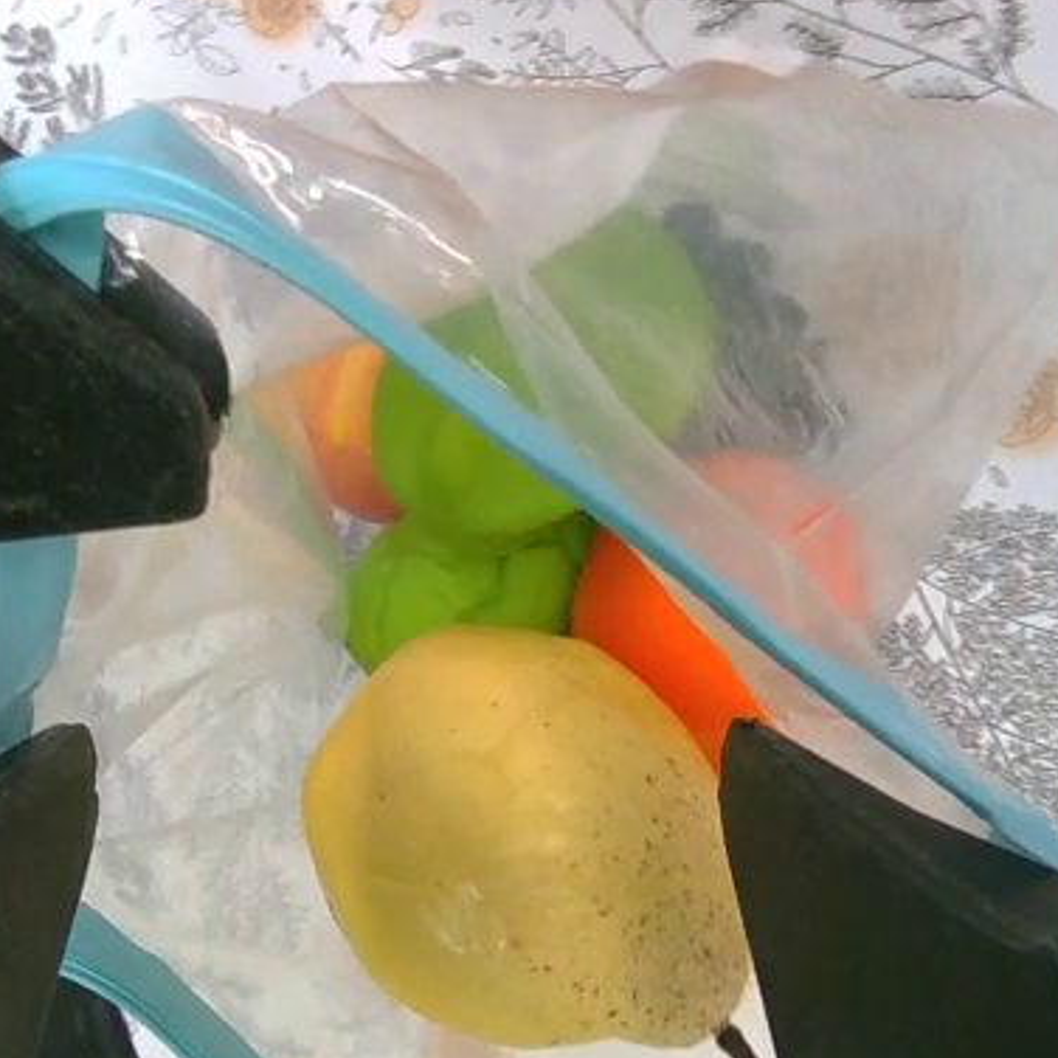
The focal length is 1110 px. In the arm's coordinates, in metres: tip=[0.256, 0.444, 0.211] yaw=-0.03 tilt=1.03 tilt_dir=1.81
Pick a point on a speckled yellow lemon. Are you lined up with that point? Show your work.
Speckled yellow lemon: at (513, 831)
Going straight down, the gripper lands at: (485, 744)
Offset right in the image ≈ 0.005 m
Offset up in the image ≈ -0.014 m
Image right, in the arm's axes = (cos(yaw), sin(yaw)) = (cos(-0.03), sin(-0.03)) = (1.000, -0.030)
Image up, in the arm's axes = (-sin(yaw), cos(yaw)) = (0.030, 1.000)
Move = offset right × image right + offset up × image up = 0.005 × (1.000, -0.030) + (-0.014) × (0.030, 1.000) = (0.005, -0.014) m
New position = tip + move = (0.256, 0.444) + (0.005, -0.014) = (0.261, 0.430) m
Distance to move = √(0.005² + (-0.014)²) = 0.015 m
Lined up (within 0.02 m)? 0.015 < 0.02, so yes
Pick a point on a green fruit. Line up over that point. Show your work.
Green fruit: at (451, 581)
Going straight down, the gripper lands at: (485, 744)
Offset right in the image ≈ -0.030 m
Offset up in the image ≈ 0.035 m
Image right, in the arm's axes = (cos(yaw), sin(yaw)) = (cos(-0.03), sin(-0.03)) = (1.000, -0.030)
Image up, in the arm's axes = (-sin(yaw), cos(yaw)) = (0.030, 1.000)
Move = offset right × image right + offset up × image up = -0.030 × (1.000, -0.030) + 0.035 × (0.030, 1.000) = (-0.029, 0.036) m
New position = tip + move = (0.256, 0.444) + (-0.029, 0.036) = (0.227, 0.480) m
Distance to move = √((-0.029)² + 0.036²) = 0.046 m
Already lined up (within 0.02 m)? 0.046 ≥ 0.02, so no
